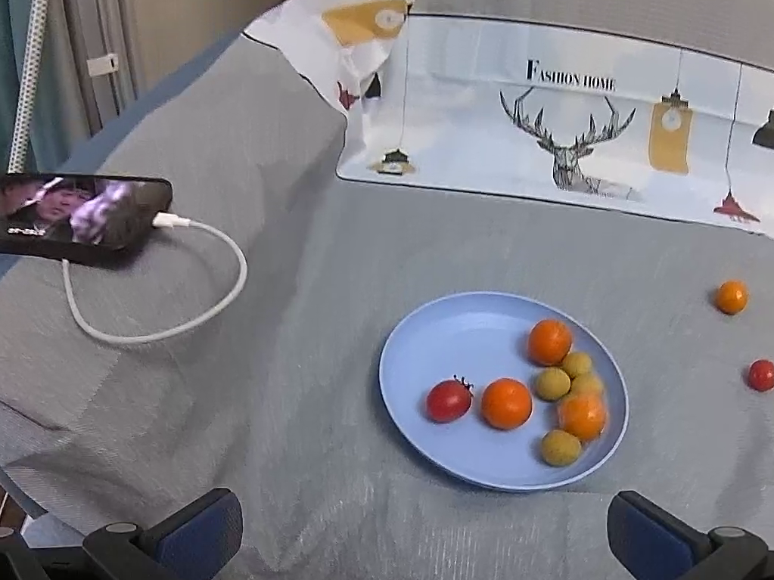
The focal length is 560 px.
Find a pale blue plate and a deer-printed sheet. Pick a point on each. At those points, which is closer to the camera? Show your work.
Pale blue plate: pixel (446, 339), depth: about 46.8 cm
Deer-printed sheet: pixel (672, 134), depth: about 70.2 cm
Comparison: 46.8 < 70.2
Closer: pale blue plate
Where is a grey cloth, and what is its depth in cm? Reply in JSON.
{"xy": [309, 278], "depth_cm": 51.4}
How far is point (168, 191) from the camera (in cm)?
31.2
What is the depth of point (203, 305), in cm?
31.9
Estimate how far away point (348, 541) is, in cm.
34.7
